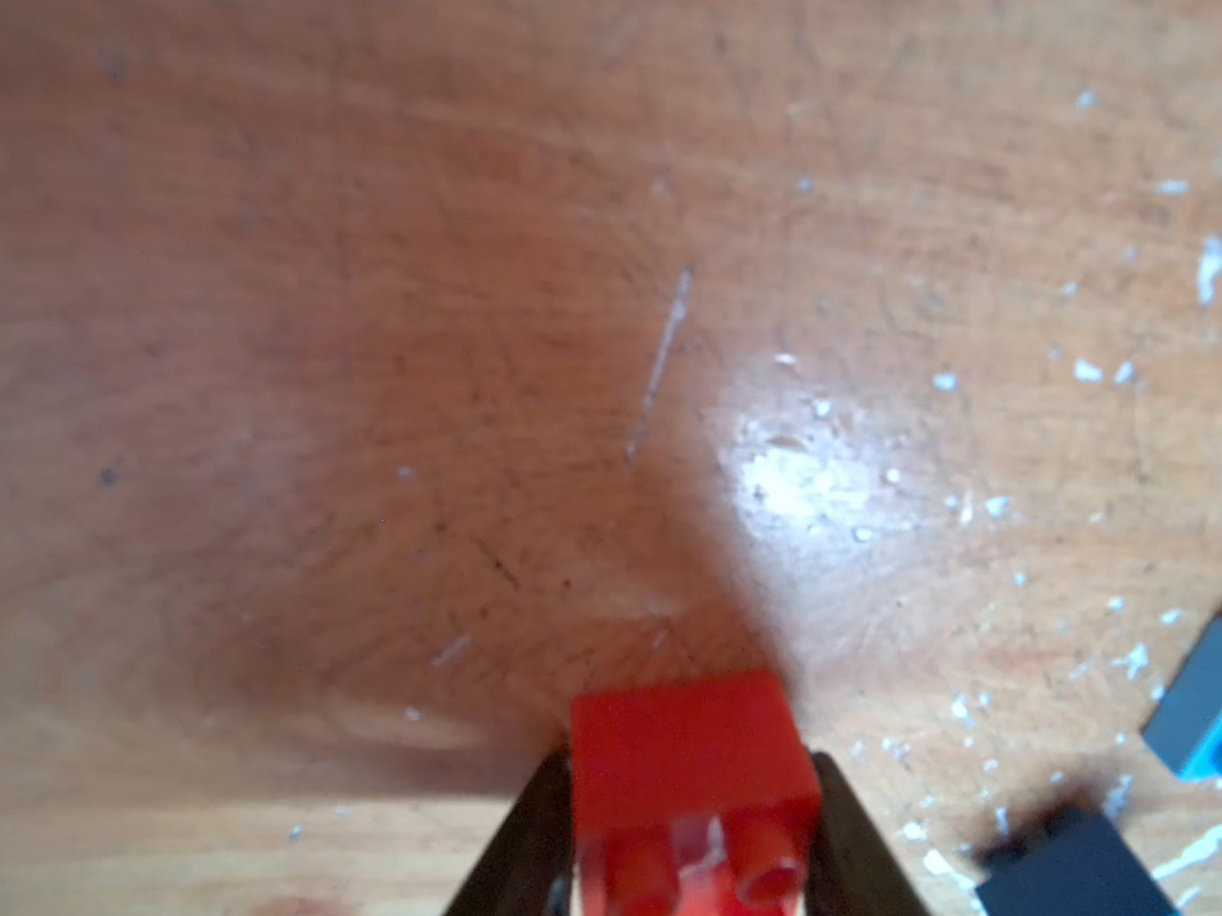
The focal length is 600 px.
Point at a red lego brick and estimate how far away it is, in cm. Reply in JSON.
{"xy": [693, 772], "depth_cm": 7.9}
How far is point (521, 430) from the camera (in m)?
0.07
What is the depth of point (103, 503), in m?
0.06
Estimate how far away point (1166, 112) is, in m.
0.07
